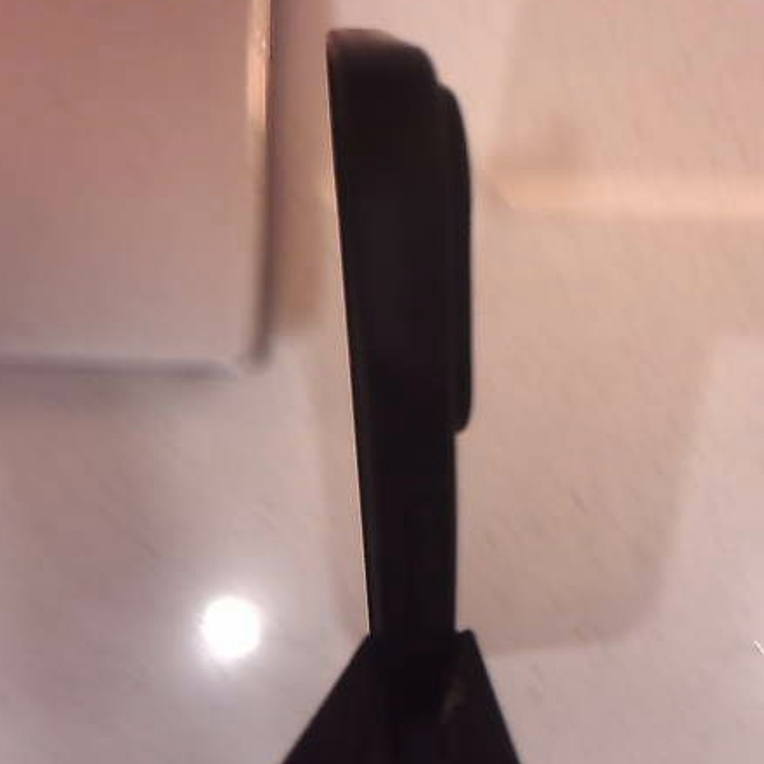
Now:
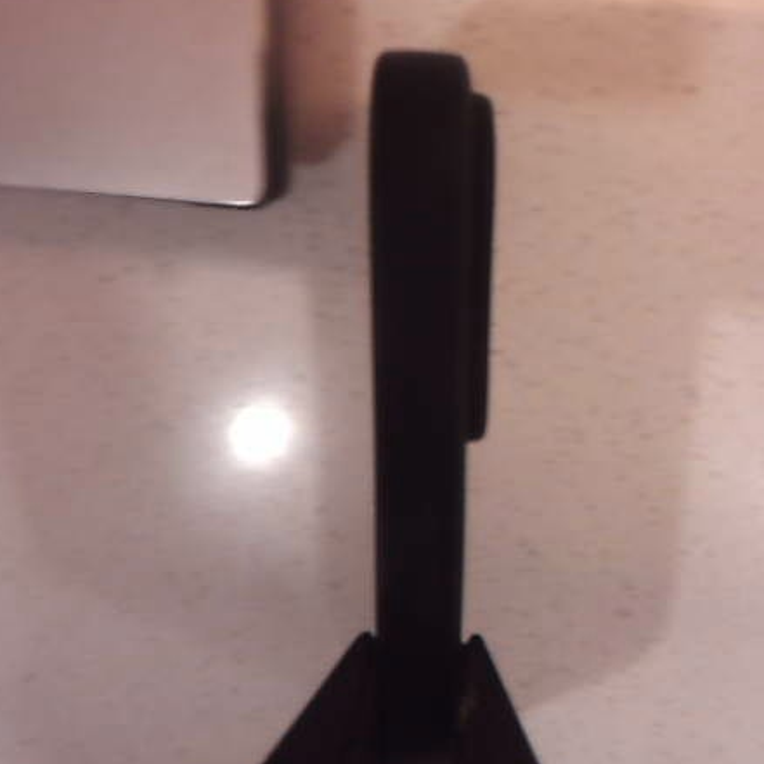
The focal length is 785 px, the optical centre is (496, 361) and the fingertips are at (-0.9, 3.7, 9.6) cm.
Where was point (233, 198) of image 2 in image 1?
[225, 352]
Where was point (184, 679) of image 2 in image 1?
out of view
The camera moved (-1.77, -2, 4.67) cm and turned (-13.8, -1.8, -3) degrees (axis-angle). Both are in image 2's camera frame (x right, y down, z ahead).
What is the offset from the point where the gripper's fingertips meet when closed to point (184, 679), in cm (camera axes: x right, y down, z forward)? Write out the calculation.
Same point in image 1: out of view, so can't triangulate
Depth ≈ 20.0 cm
Right of the camera = (x - centre x) × depth / focal length = (184 - 496) × 20.0 / 785 = -7.9 cm
Down from the camera = (y - centre y) × depth / focal length = (679 - 361) × 20.0 / 785 = 8.1 cm
Offset = (right, down, depth) - fingertips = (-7.9, 8.1, 20.0) - (-0.9, 3.7, 9.6) = (-7.0, 4.4, 10.4) cm
If I closed now, would that point be between the fingertips? no
